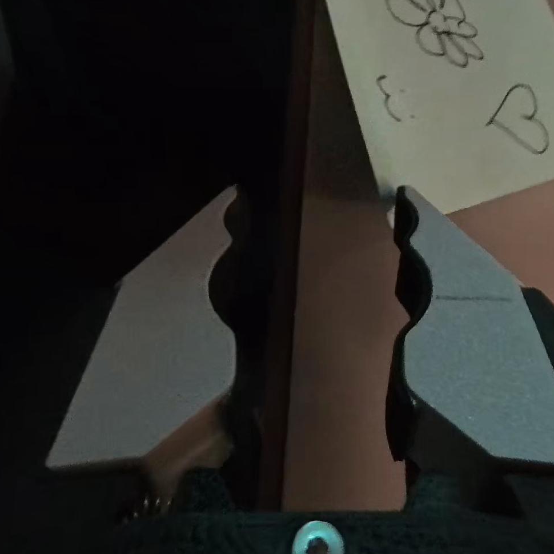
the surface at (91, 91) → the surface at (321, 198) length	19.6 cm
farther one between the surface at (404, 540) and the surface at (327, 9)	the surface at (327, 9)
camera-to-surface at (91, 91) distance	28.0 cm
nearest to cam (the surface at (321, 198)|the surface at (129, 293))	the surface at (129, 293)
distance camera to the surface at (119, 346)	8.5 cm
